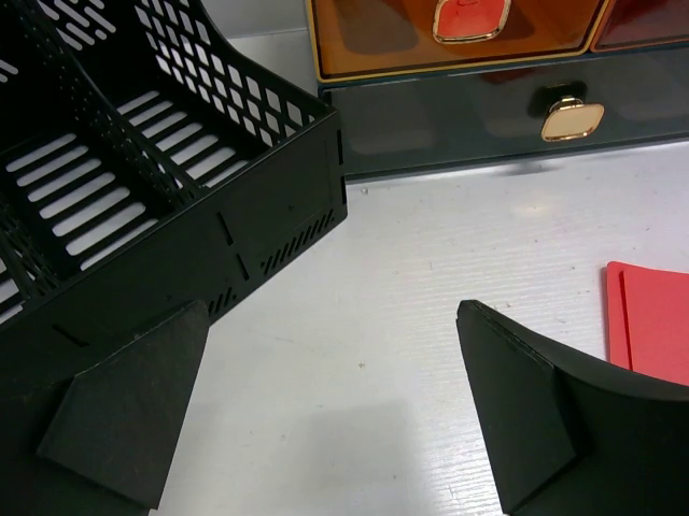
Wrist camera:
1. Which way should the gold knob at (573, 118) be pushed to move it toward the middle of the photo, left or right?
Left
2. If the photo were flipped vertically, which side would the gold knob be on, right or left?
Right
